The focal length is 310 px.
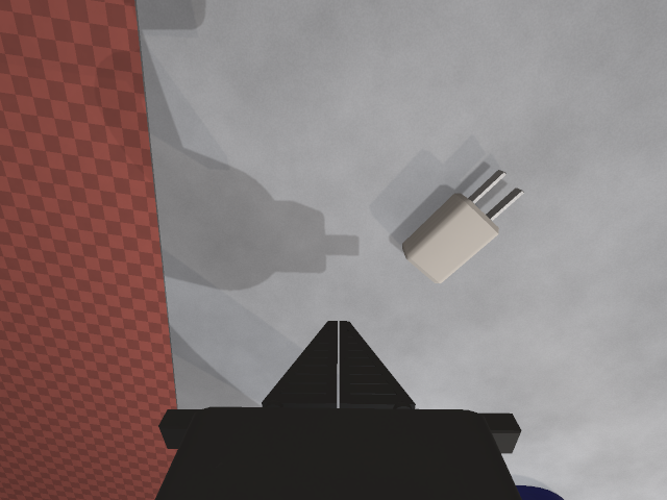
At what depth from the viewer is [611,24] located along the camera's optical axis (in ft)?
0.41

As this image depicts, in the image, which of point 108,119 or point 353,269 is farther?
point 108,119

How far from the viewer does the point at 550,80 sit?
0.434ft

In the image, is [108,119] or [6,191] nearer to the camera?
[108,119]

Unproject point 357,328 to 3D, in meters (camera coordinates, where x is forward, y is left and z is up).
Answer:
(0.190, -0.015, -0.049)

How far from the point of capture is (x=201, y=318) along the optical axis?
7.62 inches

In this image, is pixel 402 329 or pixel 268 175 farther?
pixel 402 329

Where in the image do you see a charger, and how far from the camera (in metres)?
[455, 232], 0.143 metres

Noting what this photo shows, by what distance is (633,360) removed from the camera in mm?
188

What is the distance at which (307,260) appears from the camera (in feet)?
0.57

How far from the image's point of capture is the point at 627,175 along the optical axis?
0.15 meters

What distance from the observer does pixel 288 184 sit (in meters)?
0.16

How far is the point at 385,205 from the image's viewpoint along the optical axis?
0.16 metres

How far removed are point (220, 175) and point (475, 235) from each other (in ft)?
0.42

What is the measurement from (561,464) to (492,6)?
29.7 cm

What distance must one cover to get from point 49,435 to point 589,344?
181.1 centimetres

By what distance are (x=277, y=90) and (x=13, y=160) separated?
1.05m

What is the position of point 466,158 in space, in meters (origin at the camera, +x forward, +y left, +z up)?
(0.147, -0.063, 0.044)
